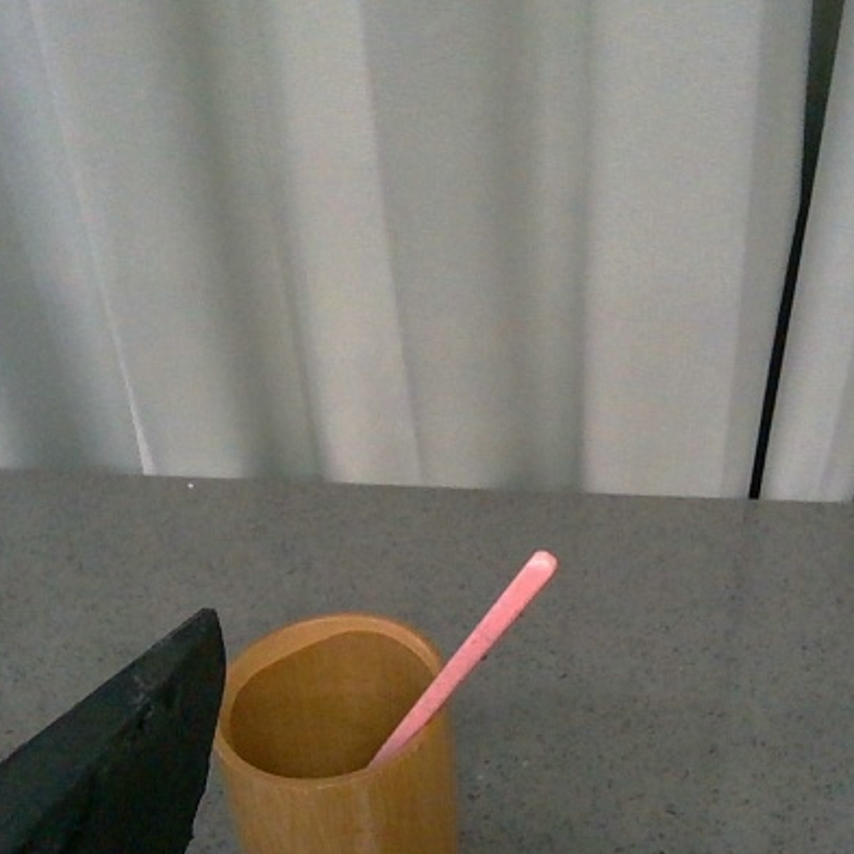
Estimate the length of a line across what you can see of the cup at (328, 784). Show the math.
Physical size ≈ 7.6 cm
Opposite edges: (228, 787), (453, 781)
Apparent size = sqrt((453 - 228)^2 + (787 - 781)^2) = 225 px
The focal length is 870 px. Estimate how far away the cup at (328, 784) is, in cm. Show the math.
Depth = focal length * physical size / apparent size = 870 * 7.6 / 225 = 29.4 cm
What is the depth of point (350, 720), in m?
0.347
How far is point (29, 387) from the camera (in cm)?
67.1
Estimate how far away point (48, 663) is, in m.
0.495
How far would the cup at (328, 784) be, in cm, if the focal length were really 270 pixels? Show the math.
Depth = focal length * physical size / apparent size = 270 * 7.6 / 225 = 9.1 cm
